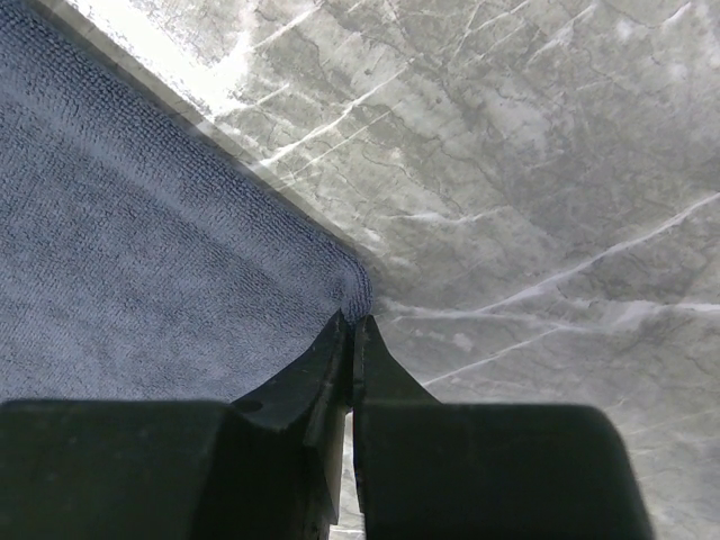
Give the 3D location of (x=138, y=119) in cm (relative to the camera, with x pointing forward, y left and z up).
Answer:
(11.5, 6.0, 3.9)

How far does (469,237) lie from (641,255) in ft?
0.17

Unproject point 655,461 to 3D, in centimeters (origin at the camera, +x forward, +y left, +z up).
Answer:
(18.4, -12.1, -8.2)

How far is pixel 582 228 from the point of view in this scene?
0.13 metres

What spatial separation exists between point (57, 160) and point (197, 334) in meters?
0.07

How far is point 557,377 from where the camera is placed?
161 millimetres

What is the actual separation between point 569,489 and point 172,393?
0.570 feet

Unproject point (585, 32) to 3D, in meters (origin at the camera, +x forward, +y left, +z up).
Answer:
(0.102, -0.050, 0.055)

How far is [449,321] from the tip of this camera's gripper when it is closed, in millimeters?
32

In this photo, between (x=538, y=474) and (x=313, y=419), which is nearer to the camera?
(x=538, y=474)

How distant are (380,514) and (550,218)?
0.379ft

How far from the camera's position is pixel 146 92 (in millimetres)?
114

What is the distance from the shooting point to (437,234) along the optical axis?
0.434ft

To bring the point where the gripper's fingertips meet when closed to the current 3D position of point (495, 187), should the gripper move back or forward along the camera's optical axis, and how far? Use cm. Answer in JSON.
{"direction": "back", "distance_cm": 2.6}

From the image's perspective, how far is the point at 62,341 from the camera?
0.525 feet

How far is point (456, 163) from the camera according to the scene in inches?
4.73

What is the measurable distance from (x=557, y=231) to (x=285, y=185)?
0.08 meters

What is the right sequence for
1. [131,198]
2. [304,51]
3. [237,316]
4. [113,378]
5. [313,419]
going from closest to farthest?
1. [313,419]
2. [304,51]
3. [131,198]
4. [237,316]
5. [113,378]

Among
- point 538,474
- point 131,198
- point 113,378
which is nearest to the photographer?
point 538,474

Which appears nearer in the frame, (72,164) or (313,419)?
(313,419)

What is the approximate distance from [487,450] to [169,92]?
118mm

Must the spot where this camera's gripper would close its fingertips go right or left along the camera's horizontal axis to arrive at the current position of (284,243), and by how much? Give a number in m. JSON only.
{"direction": "left", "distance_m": 0.020}

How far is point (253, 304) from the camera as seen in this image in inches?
5.75

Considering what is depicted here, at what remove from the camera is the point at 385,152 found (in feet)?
0.39

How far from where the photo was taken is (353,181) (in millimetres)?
124

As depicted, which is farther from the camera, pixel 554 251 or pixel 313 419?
pixel 554 251

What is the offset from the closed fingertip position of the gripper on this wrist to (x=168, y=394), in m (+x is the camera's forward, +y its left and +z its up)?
(0.025, 0.074, -0.032)
